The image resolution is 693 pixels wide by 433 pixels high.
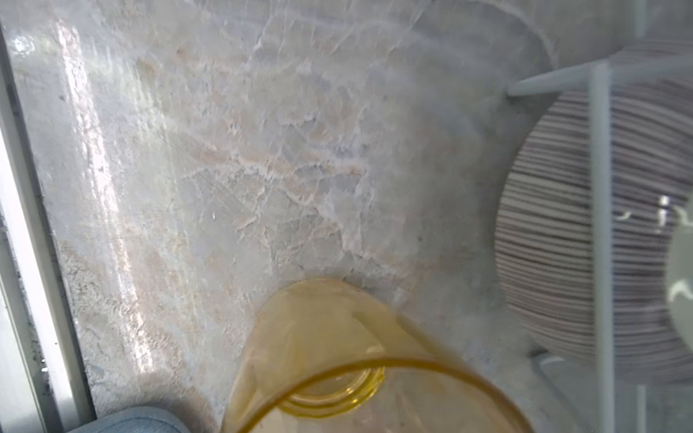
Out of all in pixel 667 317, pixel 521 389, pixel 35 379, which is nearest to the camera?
pixel 667 317

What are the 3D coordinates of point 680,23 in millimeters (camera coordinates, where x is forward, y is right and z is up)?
(198, 117, 64)

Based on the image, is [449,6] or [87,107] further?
[449,6]

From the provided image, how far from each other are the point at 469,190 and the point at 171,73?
0.127 m

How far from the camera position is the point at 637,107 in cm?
13.9

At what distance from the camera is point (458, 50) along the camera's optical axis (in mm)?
180

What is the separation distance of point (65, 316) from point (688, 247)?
0.211 metres

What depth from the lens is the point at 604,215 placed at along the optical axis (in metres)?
0.130

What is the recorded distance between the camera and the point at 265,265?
17.5 cm

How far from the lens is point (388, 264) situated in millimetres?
188

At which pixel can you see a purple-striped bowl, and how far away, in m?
(585,220), 0.139 m

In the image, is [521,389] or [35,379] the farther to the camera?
[521,389]

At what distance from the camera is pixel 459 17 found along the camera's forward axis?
178 millimetres

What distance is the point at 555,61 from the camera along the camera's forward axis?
18.9cm

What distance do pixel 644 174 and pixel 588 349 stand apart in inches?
2.10

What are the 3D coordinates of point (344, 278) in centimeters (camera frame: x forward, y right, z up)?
(18.5, -0.3, -2.6)

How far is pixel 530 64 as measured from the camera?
0.614 ft

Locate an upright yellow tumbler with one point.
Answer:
[324, 348]

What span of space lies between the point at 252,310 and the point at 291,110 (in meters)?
0.080
